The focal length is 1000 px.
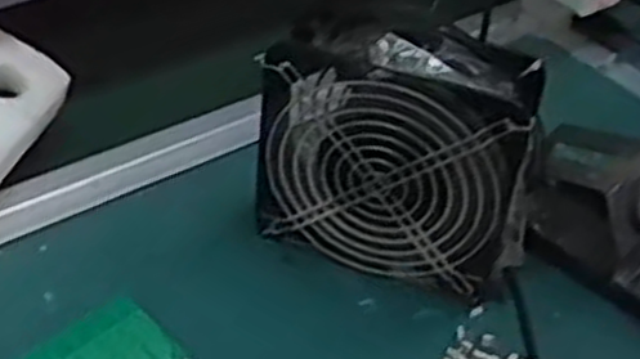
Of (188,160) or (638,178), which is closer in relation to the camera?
(638,178)

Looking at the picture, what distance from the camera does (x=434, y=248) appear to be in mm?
600

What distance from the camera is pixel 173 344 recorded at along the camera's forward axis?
56.2 cm

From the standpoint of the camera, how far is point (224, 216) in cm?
64.9

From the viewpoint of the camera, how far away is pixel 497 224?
23.04 inches

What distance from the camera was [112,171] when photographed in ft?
2.219

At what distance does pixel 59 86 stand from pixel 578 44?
17.85 inches

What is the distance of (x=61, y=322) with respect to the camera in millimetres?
573

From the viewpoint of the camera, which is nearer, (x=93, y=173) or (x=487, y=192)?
(x=487, y=192)

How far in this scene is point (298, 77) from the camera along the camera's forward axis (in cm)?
55.8

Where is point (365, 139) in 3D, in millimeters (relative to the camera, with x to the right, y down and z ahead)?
(25, -22, 561)

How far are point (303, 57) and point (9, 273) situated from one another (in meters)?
0.222

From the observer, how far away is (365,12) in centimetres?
108.6

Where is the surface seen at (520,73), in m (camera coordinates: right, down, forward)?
(0.114, -0.060, 0.565)

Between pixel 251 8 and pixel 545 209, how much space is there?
45.9 cm

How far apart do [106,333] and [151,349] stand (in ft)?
0.087

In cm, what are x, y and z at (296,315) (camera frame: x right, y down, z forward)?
(-1.4, 8.2, 60.4)

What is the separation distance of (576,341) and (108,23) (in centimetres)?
60.8

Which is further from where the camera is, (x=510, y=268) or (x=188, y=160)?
(x=188, y=160)

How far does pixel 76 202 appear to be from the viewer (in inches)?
25.66

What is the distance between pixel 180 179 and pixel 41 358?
17.5 centimetres
